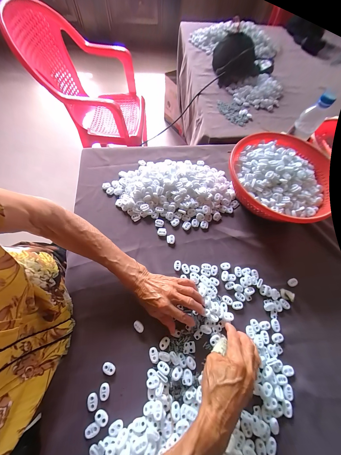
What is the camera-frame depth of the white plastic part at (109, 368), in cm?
30.0
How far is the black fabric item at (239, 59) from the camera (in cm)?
62.7
